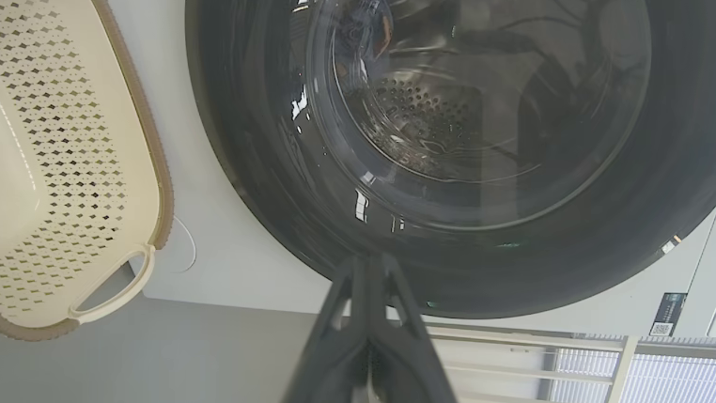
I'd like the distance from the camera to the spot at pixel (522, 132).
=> The spot at pixel (522, 132) sits about 38.4 cm away.
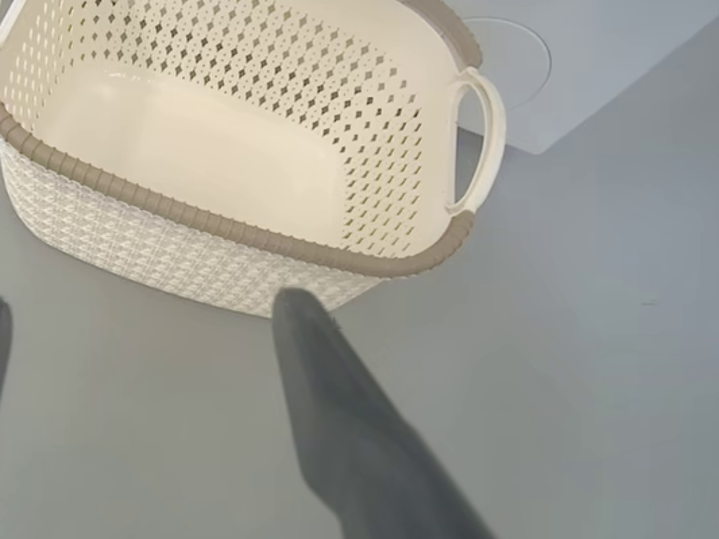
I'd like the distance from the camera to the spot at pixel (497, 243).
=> The spot at pixel (497, 243) sits about 54.0 cm away.
